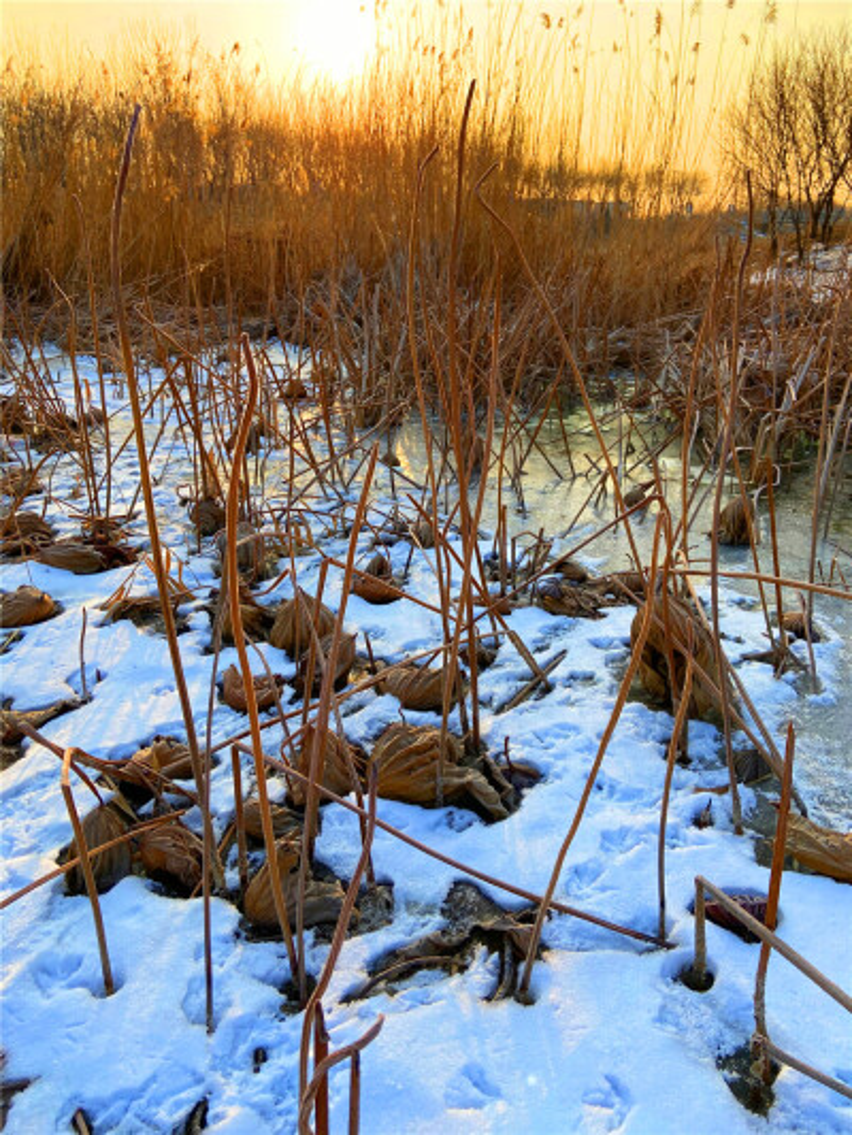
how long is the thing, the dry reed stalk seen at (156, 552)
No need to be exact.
1.0 metres.
